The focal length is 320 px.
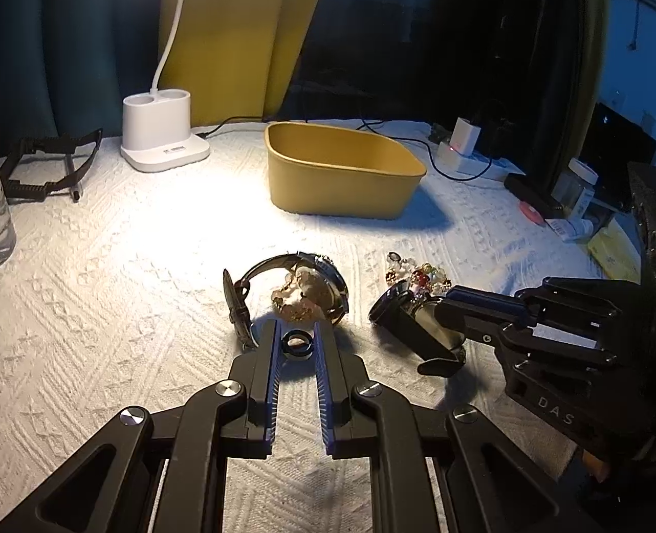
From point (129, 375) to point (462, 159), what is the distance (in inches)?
20.99

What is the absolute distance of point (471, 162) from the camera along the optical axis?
485mm

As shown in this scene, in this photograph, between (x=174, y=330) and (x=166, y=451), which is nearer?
(x=166, y=451)

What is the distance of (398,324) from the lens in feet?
0.62

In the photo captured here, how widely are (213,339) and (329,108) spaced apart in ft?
1.67

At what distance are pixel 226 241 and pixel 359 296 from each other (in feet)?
0.37

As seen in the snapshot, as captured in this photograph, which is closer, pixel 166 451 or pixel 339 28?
pixel 166 451

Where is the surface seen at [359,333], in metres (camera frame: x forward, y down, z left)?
(0.208, 0.045, -0.022)

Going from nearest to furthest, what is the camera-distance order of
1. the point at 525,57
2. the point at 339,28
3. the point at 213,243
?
1. the point at 213,243
2. the point at 339,28
3. the point at 525,57

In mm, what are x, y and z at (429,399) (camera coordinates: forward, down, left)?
(179, 84, -65)

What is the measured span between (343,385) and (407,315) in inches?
4.43

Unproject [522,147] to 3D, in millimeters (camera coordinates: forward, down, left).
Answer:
(884, -391, -685)

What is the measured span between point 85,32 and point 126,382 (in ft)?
1.35

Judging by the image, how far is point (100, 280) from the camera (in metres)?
0.18

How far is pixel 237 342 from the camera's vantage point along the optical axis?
179 mm

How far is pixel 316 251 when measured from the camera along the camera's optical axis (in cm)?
26.1

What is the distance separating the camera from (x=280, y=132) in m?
0.33

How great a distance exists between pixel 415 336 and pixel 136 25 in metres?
0.48

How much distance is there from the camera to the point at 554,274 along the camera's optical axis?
0.33 metres

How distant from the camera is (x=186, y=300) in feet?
0.63

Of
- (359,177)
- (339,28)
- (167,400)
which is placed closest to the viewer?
(167,400)

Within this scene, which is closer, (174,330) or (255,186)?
(174,330)

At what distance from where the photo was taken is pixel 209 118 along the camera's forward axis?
420 millimetres
